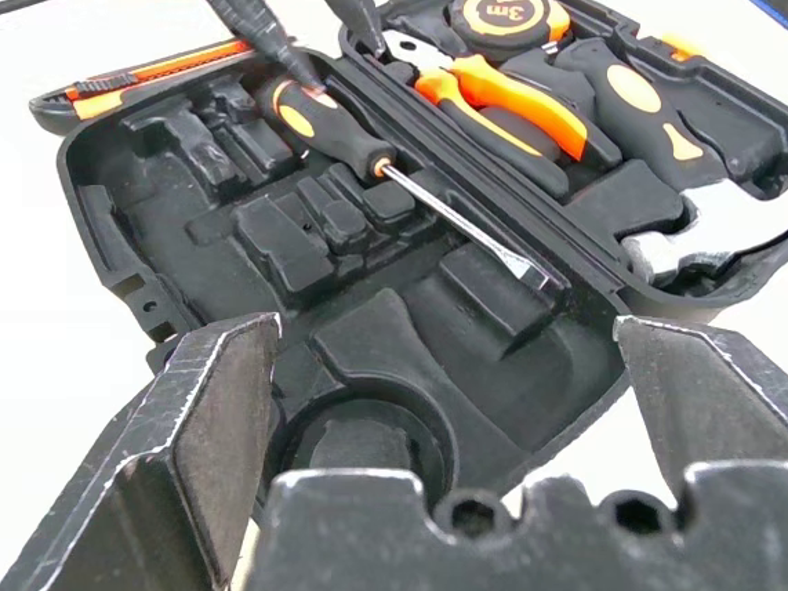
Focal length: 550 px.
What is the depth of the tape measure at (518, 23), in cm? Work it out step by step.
Actual size ≈ 6.4 cm
Endpoints: (451, 23), (569, 23)
Size in the image = 569 - 451 = 118 px
Distance = focal length * actual size / size in the image = 550 * 6.4 / 118 = 29.8 cm
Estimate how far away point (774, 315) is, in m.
0.208
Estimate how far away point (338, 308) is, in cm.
21.6
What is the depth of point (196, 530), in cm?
6.5
